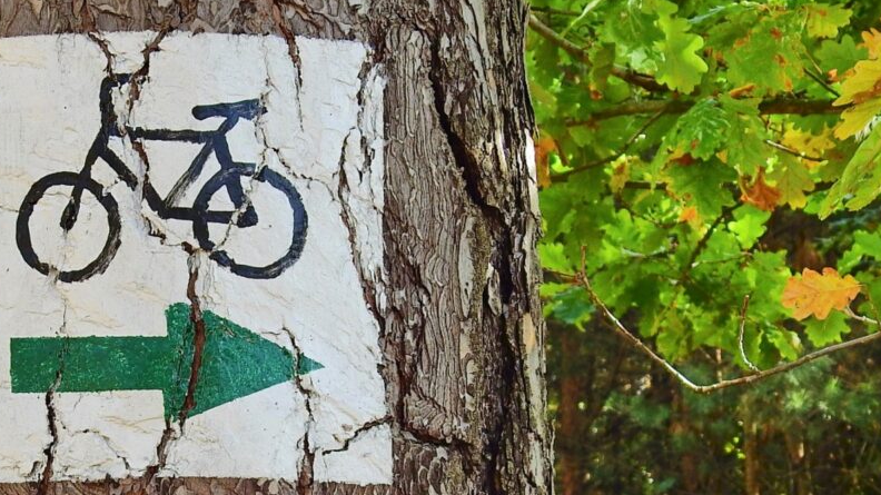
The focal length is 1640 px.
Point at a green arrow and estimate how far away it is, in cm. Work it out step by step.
Pixel: (158, 364)
Edge pixels: (10, 364), (317, 364)
Span in pixels = 317 - 10 = 307 px
Real span ≈ 13.5 cm
Distance = focal length × real span / span in pixels = 1640 × 13.5 / 307 = 72.1 cm
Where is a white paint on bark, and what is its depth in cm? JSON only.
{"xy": [159, 250], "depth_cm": 72.0}
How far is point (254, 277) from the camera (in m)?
0.72
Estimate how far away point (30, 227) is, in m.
0.73
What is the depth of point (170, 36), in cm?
73.0
